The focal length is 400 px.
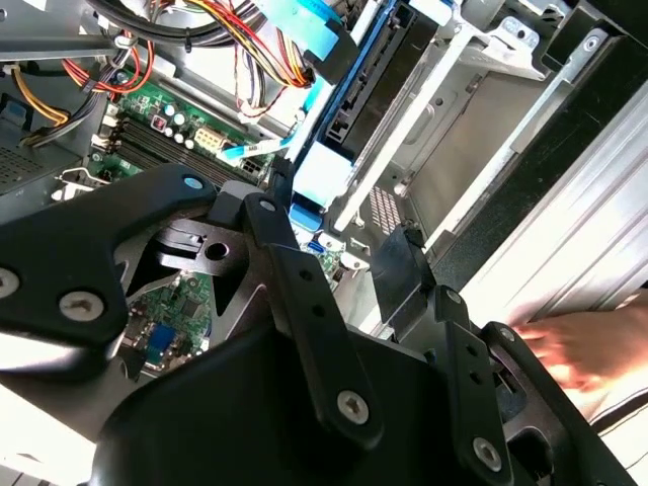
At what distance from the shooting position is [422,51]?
16.6 cm

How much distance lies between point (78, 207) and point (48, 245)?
0.013 metres

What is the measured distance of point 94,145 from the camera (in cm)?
32.2

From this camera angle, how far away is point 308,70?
0.888 feet

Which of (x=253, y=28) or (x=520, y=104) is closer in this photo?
(x=520, y=104)

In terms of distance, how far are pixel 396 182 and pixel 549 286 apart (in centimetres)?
18.8

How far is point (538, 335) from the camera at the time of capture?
38.4cm

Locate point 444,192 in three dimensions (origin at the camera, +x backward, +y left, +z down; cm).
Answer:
(-26.3, -8.1, -3.2)

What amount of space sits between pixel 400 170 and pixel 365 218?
0.108 m

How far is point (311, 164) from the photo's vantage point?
0.187 m

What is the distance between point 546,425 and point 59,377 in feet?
0.330

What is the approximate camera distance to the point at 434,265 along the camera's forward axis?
19.0 cm

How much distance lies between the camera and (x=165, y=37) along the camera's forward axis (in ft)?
0.814

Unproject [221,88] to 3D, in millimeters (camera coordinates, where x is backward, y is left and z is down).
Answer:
(-320, 81, -122)

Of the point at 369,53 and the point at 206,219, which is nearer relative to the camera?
the point at 206,219

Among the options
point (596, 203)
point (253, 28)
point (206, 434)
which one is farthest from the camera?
point (596, 203)

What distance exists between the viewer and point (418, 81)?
0.175 metres

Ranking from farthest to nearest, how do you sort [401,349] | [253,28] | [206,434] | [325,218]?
[253,28], [325,218], [401,349], [206,434]

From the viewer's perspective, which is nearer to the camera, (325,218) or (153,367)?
(325,218)

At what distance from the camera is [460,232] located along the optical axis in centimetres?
18.2

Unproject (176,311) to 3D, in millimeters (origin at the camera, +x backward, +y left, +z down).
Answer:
(-408, 149, 72)

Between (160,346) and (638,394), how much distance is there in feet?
1.935
